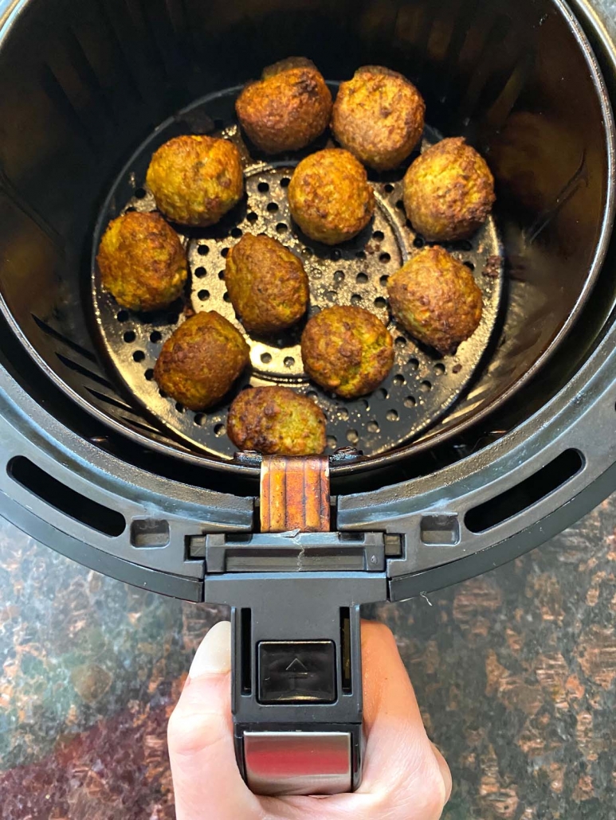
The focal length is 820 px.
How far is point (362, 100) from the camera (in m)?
0.380
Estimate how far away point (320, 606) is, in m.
0.248
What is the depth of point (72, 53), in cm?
34.5
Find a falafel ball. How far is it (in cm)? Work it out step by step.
Pixel: (436, 299)
Opposite edges: (413, 255), (459, 343)
Span in pixels = sqrt((459 - 413)^2 + (343 - 255)^2) = 99 px
Physical span ≈ 4.4 cm
Depth = focal length * physical span / span in pixels = 820 * 4.4 / 99 = 36.4 cm
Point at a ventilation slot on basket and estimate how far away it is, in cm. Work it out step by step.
Pixel: (525, 493)
Opposite edges: (468, 528), (582, 457)
Span in pixels = sqrt((582 - 468)^2 + (528 - 457)^2) = 134 px
Physical span ≈ 4.5 cm
Depth = focal length * physical span / span in pixels = 820 * 4.5 / 134 = 27.5 cm
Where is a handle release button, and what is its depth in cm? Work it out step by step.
Pixel: (296, 672)
Opposite edges: (259, 672), (335, 672)
Span in pixels = 335 - 259 = 76 px
Physical span ≈ 2.3 cm
Depth = focal length * physical span / span in pixels = 820 * 2.3 / 76 = 24.8 cm
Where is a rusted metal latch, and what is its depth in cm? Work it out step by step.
Pixel: (295, 493)
Opposite edges: (294, 529), (296, 458)
Span in pixels = sqrt((296 - 294)^2 + (529 - 458)^2) = 71 px
Physical span ≈ 2.3 cm
Depth = focal length * physical span / span in pixels = 820 * 2.3 / 71 = 26.6 cm
